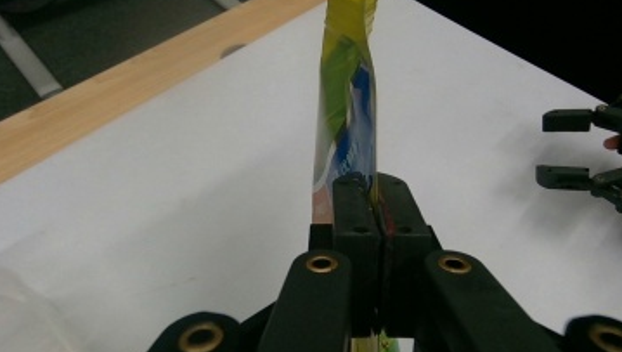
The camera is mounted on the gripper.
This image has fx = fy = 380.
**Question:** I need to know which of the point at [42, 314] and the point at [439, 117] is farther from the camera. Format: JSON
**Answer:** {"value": "point at [439, 117]"}

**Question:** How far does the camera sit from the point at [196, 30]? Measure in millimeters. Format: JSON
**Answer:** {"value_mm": 484}

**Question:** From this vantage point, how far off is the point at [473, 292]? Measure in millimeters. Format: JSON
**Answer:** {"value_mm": 63}

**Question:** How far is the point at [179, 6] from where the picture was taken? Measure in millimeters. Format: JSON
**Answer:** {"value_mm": 1500}

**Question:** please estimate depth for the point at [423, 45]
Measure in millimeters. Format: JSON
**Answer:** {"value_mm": 463}

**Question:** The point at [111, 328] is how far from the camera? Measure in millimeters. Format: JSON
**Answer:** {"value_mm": 272}

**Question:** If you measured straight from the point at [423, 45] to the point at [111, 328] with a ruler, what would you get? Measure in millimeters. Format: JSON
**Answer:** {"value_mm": 435}

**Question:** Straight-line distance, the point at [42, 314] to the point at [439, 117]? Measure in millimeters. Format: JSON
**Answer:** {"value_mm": 388}

